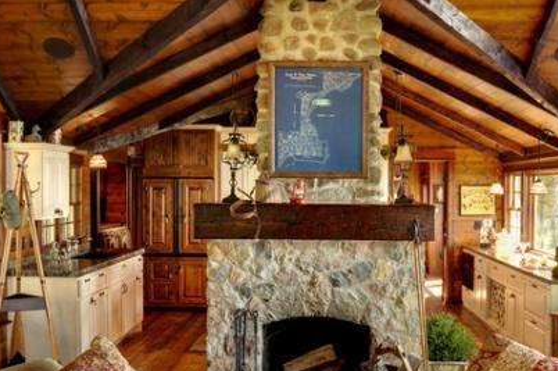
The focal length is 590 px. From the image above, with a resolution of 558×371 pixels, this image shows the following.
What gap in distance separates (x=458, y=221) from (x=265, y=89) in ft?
17.0

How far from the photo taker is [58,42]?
4963 millimetres

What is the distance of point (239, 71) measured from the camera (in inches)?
289

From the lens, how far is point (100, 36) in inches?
193

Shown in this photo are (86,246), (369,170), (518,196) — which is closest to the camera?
(369,170)

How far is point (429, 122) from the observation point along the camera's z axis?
8.70 meters

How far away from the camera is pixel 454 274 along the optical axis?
9.18 m

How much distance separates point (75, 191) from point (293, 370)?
367 centimetres

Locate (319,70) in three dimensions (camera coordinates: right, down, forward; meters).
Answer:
(0.35, -0.97, 4.97)

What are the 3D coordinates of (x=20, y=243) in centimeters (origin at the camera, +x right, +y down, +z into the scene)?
(-215, 49, 501)

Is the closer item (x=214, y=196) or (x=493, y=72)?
(x=493, y=72)

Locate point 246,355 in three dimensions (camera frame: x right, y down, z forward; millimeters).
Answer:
(-270, 1410, 4862)

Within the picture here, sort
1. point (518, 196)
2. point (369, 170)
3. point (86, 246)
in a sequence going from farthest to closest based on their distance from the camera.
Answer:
point (518, 196), point (86, 246), point (369, 170)

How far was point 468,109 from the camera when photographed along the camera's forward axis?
758cm

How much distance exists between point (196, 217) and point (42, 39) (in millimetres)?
1904

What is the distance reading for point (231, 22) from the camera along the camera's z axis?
5459 mm

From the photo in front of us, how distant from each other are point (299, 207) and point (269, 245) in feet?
1.48

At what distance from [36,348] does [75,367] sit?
318 cm

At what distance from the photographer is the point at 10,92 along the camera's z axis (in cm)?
540

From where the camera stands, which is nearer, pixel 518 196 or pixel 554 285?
pixel 554 285

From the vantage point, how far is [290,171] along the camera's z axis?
16.3 feet

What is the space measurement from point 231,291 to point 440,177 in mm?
5760

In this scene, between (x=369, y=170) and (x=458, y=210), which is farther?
(x=458, y=210)
